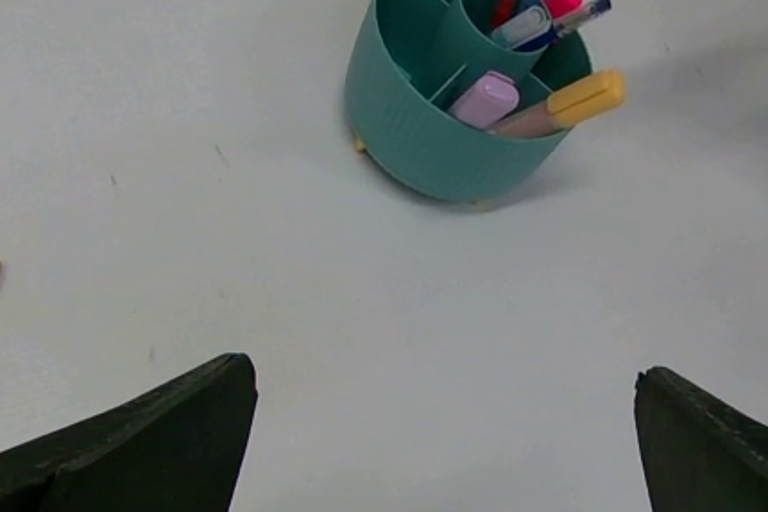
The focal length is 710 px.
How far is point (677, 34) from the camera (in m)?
0.679
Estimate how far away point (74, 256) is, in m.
0.374
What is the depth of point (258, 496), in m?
0.363
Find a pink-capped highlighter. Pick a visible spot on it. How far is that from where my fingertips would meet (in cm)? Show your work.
Where the fingertips would meet: at (440, 377), depth ≈ 14.9 cm
Pink-capped highlighter: at (491, 99), depth ≈ 35.7 cm
Ahead = object depth - fingertip depth = 35.7 - 14.9 = 20.8 cm
Right of the fingertips ≈ 1.7 cm
Down from the fingertips ≈ -11.8 cm
Straight-line distance = √(ahead² + right² + down²) = √(20.8² + 1.7² + (-11.8)²) = 24.0 cm
